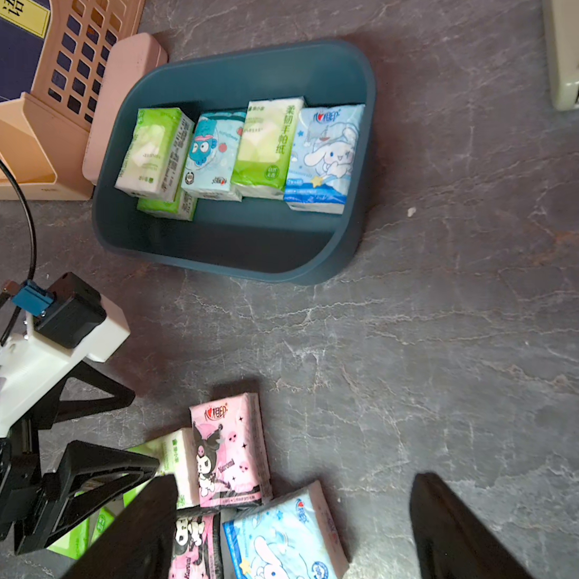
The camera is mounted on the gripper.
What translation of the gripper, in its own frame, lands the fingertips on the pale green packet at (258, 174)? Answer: left: 1.1 inches, up: 1.6 inches, forward: 9.3 inches
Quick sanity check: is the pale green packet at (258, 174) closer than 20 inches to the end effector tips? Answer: yes
